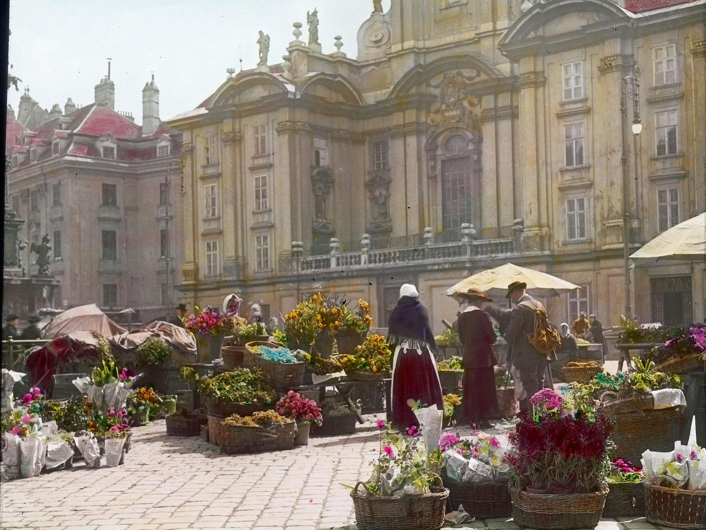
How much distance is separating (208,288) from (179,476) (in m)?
3.77

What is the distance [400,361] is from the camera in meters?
9.39

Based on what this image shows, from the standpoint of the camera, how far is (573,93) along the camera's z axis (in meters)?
10.5

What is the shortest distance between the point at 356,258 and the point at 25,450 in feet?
13.7

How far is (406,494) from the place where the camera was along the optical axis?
5.87m

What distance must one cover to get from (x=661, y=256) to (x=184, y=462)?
4.66 m

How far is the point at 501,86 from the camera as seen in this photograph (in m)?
10.7

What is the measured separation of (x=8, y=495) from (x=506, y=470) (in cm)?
387

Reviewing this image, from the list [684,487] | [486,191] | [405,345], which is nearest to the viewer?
[684,487]

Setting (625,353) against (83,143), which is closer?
(625,353)

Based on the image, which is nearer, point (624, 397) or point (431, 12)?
point (624, 397)

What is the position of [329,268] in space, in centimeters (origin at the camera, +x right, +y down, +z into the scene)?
(-27, 3, 1137)

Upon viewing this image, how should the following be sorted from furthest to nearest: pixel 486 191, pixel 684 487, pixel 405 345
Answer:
1. pixel 486 191
2. pixel 405 345
3. pixel 684 487

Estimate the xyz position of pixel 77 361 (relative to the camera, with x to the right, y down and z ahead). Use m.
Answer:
(-3.56, 1.25, 12.93)

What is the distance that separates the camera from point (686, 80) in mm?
9477

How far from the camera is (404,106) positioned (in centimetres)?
1098

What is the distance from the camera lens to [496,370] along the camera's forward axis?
1184cm

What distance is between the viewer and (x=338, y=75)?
10.8m

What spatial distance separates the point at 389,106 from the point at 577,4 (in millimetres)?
2238

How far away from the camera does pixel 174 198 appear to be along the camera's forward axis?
38.7 ft

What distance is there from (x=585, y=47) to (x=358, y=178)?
9.12 feet

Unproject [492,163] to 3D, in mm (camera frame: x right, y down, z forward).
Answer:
(1552, -1123, 11109)
